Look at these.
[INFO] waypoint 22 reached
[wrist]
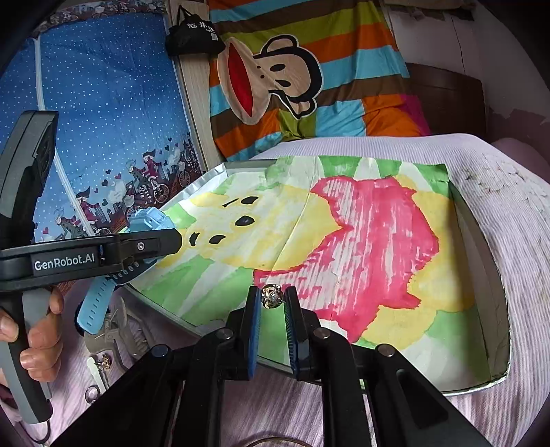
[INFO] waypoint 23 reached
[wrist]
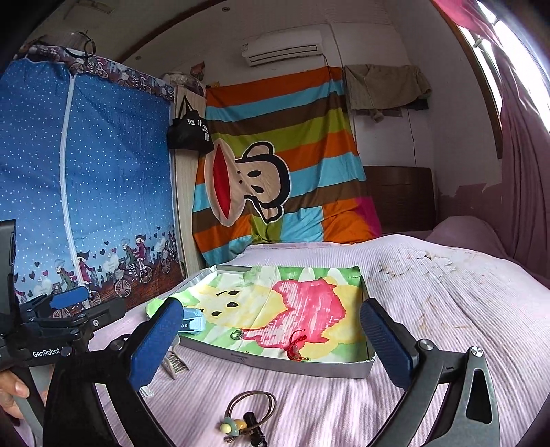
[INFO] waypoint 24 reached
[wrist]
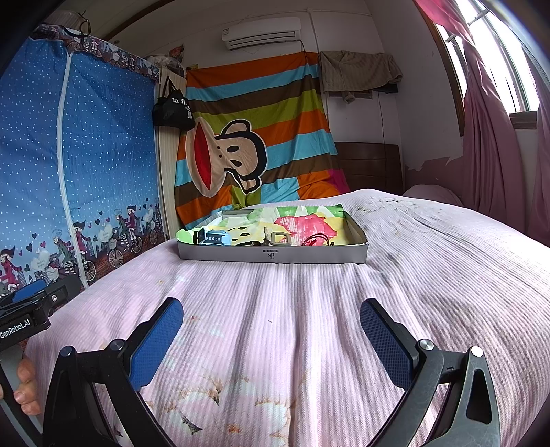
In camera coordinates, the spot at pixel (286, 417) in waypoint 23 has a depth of 164 mm.
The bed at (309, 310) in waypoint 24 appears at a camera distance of 238 mm.
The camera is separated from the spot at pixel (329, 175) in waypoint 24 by 1549 mm.
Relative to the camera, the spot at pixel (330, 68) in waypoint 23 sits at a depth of 1418 mm.
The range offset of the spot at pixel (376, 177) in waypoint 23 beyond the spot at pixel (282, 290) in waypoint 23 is 1066 mm.
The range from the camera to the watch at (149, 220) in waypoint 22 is 135 mm.
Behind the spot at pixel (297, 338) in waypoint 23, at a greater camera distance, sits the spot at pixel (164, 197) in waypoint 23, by 864 mm.
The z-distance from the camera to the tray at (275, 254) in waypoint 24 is 346 mm.
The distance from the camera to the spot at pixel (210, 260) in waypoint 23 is 1502 mm.
